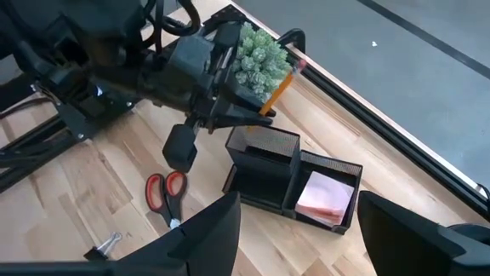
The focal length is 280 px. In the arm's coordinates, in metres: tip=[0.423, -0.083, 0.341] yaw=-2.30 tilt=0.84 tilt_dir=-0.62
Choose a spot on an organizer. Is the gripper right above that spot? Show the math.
Organizer: at (273, 167)
Going straight down, the gripper lands at: (310, 270)
Offset right in the picture ≈ -0.051 m
Offset up in the picture ≈ 0.144 m
Picture right, in the arm's axes = (cos(yaw), sin(yaw)) = (cos(-2.30), sin(-2.30)) = (-0.666, -0.746)
Picture up, in the arm's axes = (-sin(yaw), cos(yaw)) = (0.746, -0.666)
Move = offset right * picture right + offset up * picture up = -0.051 * (-0.666, -0.746) + 0.144 * (0.746, -0.666) = (0.141, -0.058) m
Goal = tip + move = (0.423, -0.083) + (0.141, -0.058) = (0.564, -0.141) m
Distance to move = sqrt(0.141^2 + (-0.058)^2) = 0.152 m
Lined up (within 0.02 m)? 0.152 >= 0.02, so no
